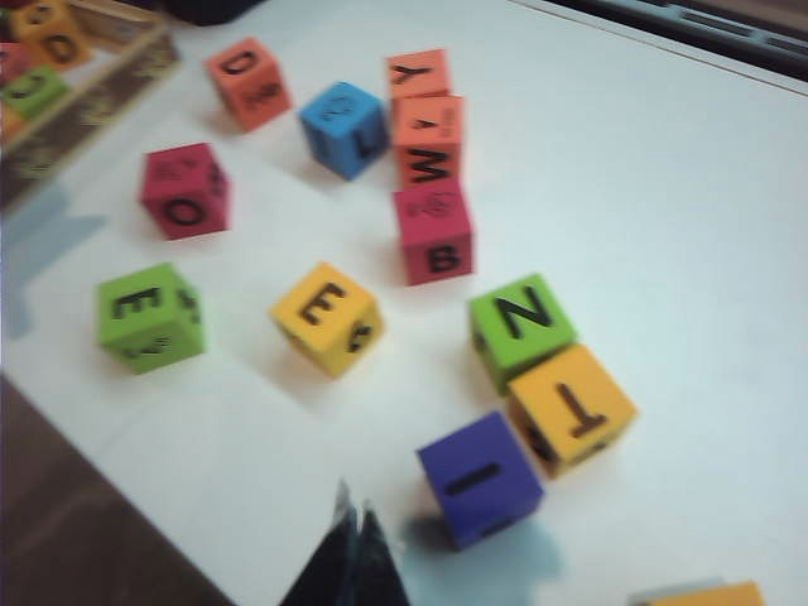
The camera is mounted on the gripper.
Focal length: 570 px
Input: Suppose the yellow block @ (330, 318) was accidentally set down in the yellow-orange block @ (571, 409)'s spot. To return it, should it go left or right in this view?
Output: left
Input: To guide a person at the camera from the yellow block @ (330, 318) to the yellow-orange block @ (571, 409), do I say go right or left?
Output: right
